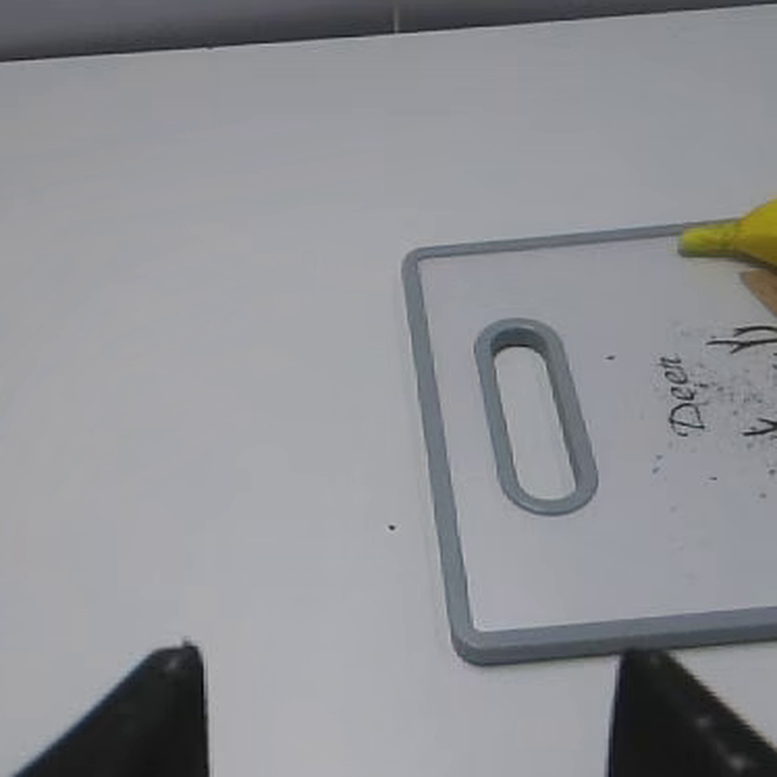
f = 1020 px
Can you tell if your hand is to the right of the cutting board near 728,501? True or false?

false

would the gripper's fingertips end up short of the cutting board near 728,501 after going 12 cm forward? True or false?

true

